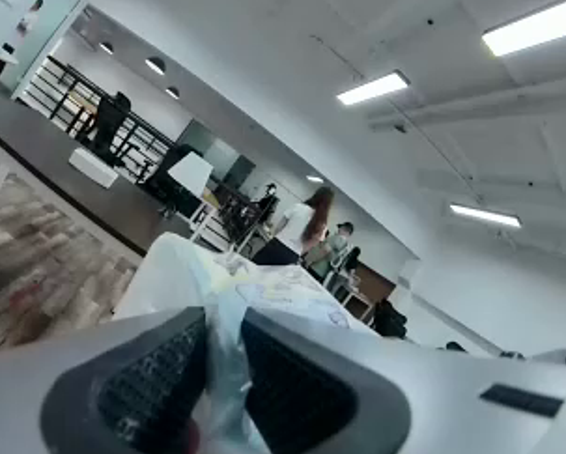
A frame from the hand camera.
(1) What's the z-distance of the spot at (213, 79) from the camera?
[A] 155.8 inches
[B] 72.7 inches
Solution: A
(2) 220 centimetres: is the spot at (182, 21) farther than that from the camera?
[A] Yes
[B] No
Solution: A
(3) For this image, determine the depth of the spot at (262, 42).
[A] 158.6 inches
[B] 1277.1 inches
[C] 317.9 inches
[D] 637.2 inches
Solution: A
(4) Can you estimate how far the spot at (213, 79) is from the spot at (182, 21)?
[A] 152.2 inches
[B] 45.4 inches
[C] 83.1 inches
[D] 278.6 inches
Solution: B
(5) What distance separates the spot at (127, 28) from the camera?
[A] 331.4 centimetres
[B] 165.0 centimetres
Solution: A
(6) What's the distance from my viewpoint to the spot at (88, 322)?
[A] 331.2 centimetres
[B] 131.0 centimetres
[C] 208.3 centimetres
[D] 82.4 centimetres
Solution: B
